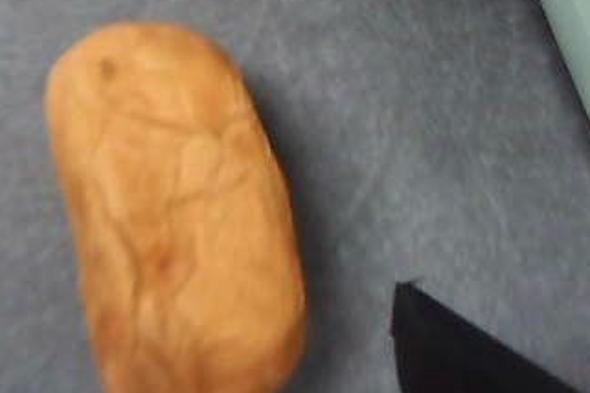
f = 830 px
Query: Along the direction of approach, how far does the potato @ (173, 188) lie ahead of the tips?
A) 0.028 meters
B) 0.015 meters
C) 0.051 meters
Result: C
